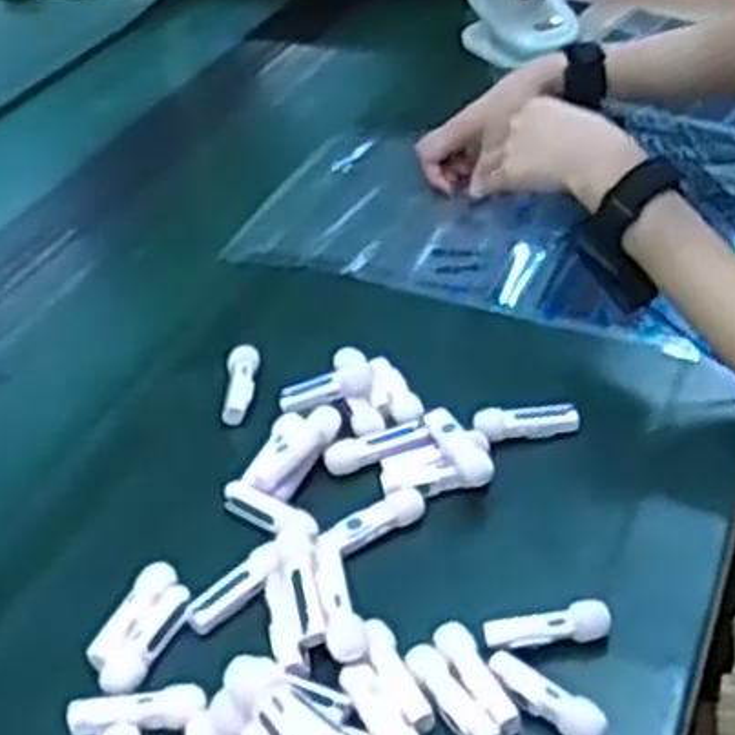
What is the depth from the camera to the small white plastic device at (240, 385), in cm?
81.4
